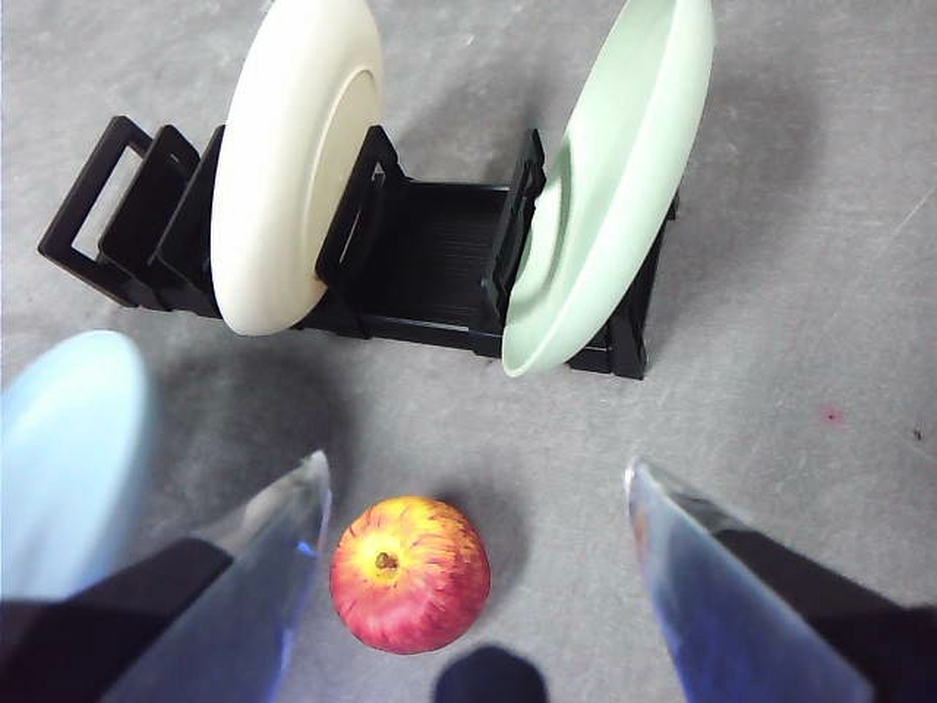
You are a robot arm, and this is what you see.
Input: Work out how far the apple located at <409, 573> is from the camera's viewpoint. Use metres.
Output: about 0.294 metres
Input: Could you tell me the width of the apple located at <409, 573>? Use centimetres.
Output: about 7.6 centimetres
